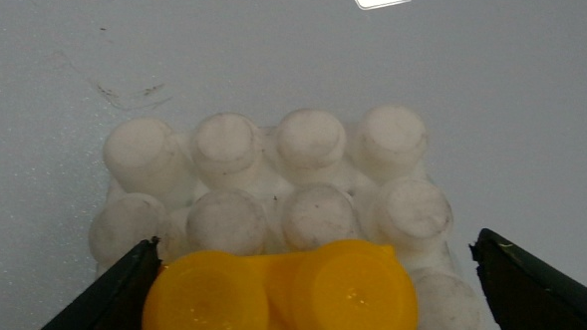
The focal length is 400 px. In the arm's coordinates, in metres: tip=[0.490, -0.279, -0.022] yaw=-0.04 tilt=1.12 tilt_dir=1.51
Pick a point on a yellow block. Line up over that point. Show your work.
Yellow block: at (280, 309)
Spot straight below the gripper: (295, 259)
Error right in the image ≈ -0.007 m
Error up in the image ≈ -0.021 m
Image right, in the arm's axes = (cos(yaw), sin(yaw)) = (cos(-0.04), sin(-0.04)) = (0.999, -0.040)
Image up, in the arm's axes = (-sin(yaw), cos(yaw)) = (0.040, 0.999)
Move = error right × image right + error up × image up = -0.007 × (0.999, -0.040) + (-0.021) × (0.040, 0.999) = (-0.008, -0.021) m
Target = tip + move = (0.490, -0.279) + (-0.008, -0.021) = (0.482, -0.300) m
Distance to move = √((-0.008)² + (-0.021)²) = 0.022 m
Lined up to begin with (within 0.02 m)? 0.022 ≥ 0.02, so no
